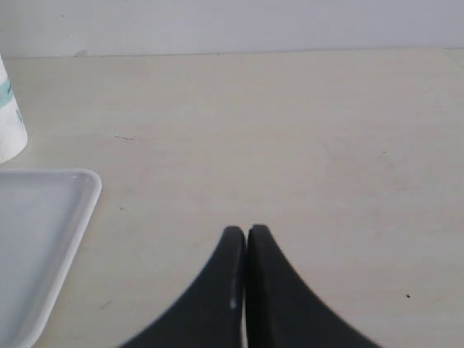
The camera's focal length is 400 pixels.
Query: Determine if the end effector, advanced 500 millimeters along its pointing direction, would still be short of the roll.
Result: No
Query: how far do I still have to push forward to be even with the white glossy rectangular tray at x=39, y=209
Result: It's 220 millimeters.
Query: Is the white glossy rectangular tray on the gripper's right or left side?
Result: Left.
Query: what sideways move puts the gripper in line with the roll?
Result: Roughly 242 millimeters left for the roll.
